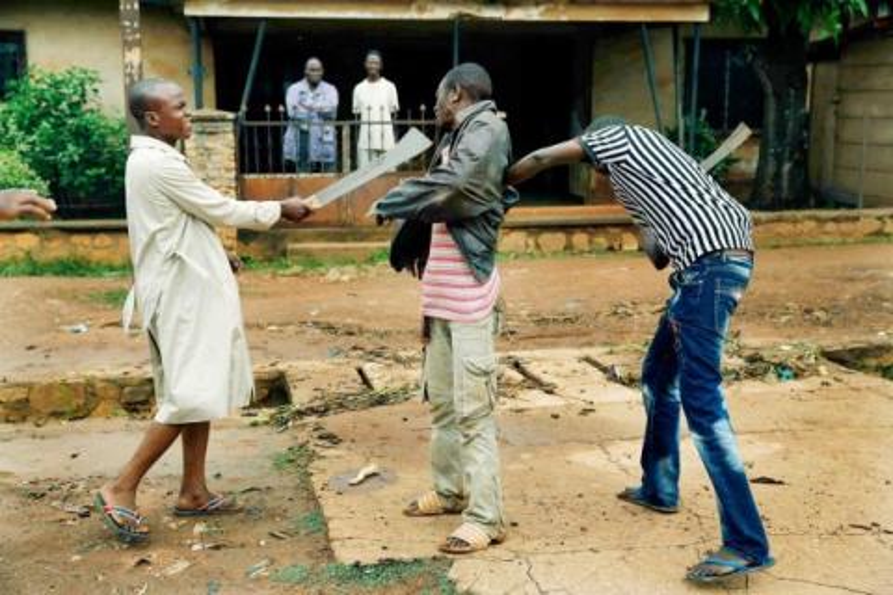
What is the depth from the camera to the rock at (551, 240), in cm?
1209.4
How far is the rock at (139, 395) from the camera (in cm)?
650.8
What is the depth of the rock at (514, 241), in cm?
1198.0
